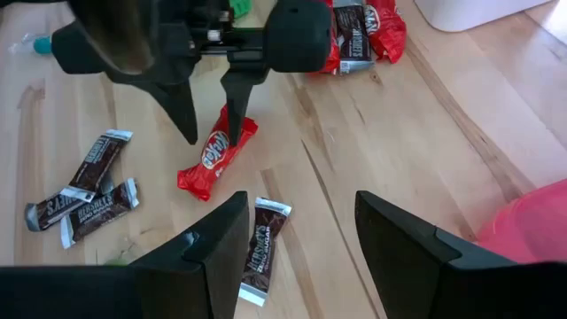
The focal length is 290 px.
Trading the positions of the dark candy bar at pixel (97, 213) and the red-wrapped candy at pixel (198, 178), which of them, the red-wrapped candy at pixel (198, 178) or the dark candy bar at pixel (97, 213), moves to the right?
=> the dark candy bar
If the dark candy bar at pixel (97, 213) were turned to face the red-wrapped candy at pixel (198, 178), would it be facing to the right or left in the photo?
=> right
